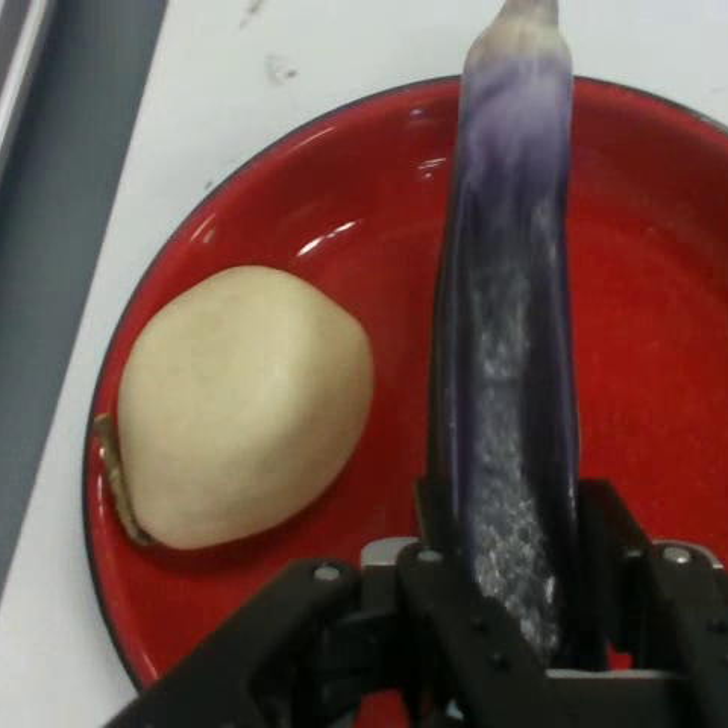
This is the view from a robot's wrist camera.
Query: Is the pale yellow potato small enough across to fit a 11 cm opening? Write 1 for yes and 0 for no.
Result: 1
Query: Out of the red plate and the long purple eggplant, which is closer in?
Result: the long purple eggplant
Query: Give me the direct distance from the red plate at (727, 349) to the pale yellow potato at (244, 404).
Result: about 15.0 cm
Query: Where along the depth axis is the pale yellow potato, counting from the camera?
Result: about 25.2 cm
